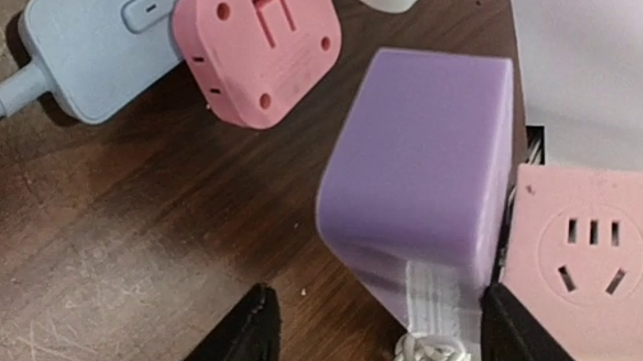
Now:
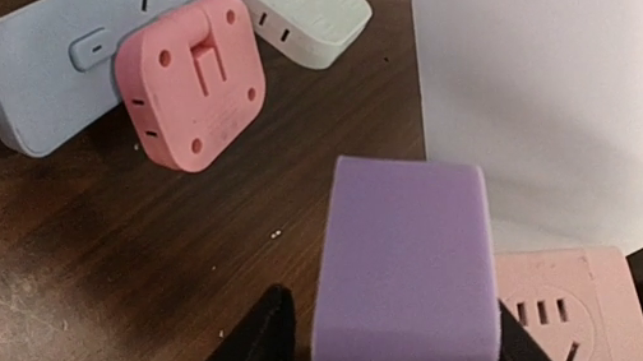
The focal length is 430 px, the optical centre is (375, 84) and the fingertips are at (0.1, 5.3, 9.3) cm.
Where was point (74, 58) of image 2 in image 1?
[127, 20]
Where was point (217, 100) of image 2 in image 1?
[286, 51]
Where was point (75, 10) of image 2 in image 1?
out of view
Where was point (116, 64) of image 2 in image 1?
[174, 22]
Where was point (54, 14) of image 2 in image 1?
out of view
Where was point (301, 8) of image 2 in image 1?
out of view
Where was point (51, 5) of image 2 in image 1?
out of view
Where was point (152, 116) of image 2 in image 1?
[213, 73]
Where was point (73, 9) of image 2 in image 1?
out of view
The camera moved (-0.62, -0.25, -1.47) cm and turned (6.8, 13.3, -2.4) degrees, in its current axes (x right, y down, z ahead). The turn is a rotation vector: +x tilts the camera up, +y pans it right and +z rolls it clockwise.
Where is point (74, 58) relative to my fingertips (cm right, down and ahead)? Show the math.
In image 1: (127, 20)
Lens distortion: too large to triangulate
Estimated depth ≈ 11.3 cm
Right of the camera ≈ -9.5 cm
Down from the camera ≈ -0.8 cm
From the fingertips = (right, down, depth) - fingertips = (-9.5, -0.8, 11.3) - (0.1, 5.3, 9.3) = (-9.6, -6.1, 2.0) cm
Between the fingers? no
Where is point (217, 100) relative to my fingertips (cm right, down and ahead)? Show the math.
In image 1: (286, 51)
Lens distortion: too large to triangulate
Estimated depth ≈ 16.1 cm
Right of the camera ≈ -6.2 cm
Down from the camera ≈ 0.6 cm
From the fingertips = (right, down, depth) - fingertips = (-6.2, 0.6, 16.1) - (0.1, 5.3, 9.3) = (-6.3, -4.7, 6.8) cm
Between the fingers? no
